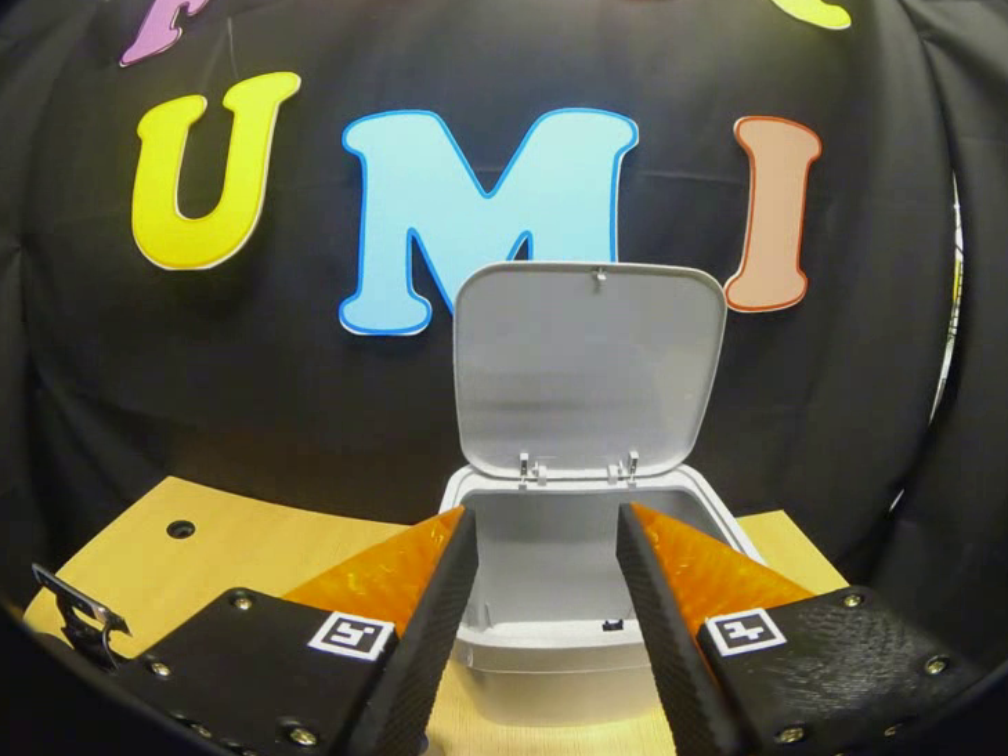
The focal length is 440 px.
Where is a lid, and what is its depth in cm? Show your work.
Location: (586, 336)
Endpoints: (455, 367), (714, 374)
Size in pixels = √((714 - 455)² + (374 - 367)²) = 259 px
Real size ≈ 18.8 cm
Depth = focal length × real size / size in pixels = 440 × 18.8 / 259 = 31.9 cm
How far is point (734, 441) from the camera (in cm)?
59.0
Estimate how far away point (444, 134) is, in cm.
43.7
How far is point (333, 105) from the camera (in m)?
0.426
